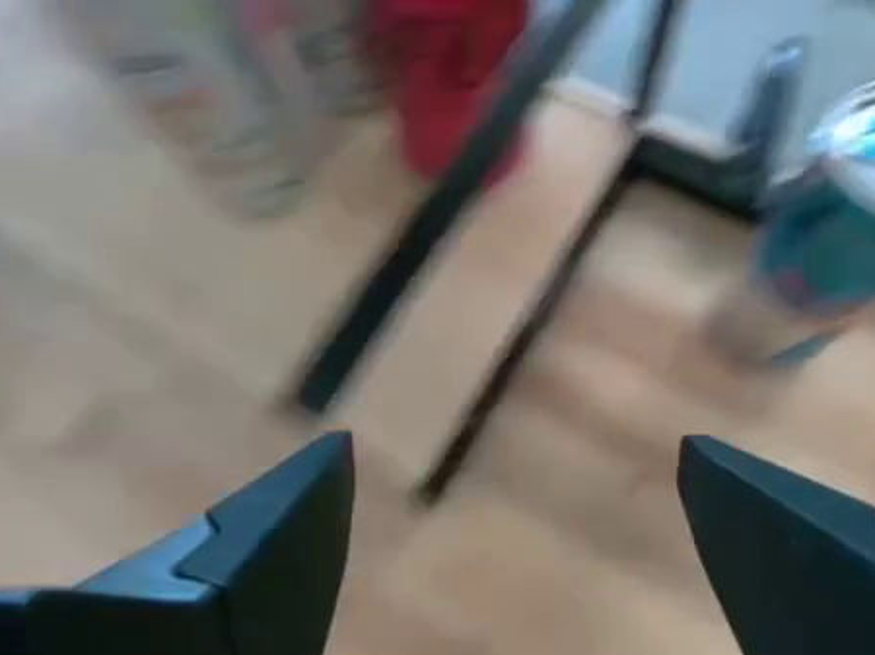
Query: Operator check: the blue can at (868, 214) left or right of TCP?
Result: right
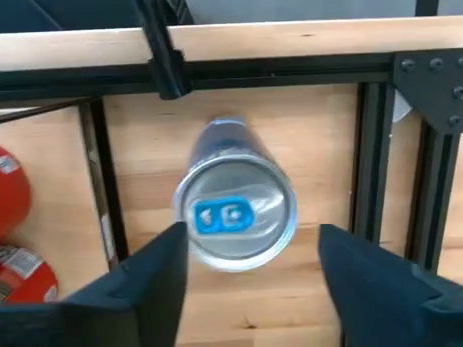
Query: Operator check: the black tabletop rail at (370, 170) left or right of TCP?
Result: right
